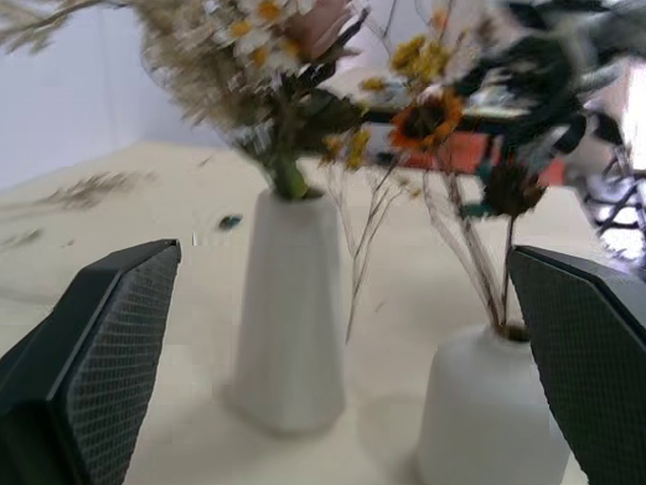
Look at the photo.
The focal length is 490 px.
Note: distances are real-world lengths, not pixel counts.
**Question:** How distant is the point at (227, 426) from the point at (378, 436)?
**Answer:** 9.3 cm.

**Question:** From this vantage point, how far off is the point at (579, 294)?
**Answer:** 7.9 cm.

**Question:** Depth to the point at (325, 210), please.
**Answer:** 25.8 cm.

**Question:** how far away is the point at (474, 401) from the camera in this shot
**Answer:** 22.6 cm.

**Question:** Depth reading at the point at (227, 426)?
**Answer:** 30.2 cm.

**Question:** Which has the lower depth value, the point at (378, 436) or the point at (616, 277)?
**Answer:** The point at (616, 277).

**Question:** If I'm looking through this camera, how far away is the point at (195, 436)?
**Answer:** 29.4 cm.

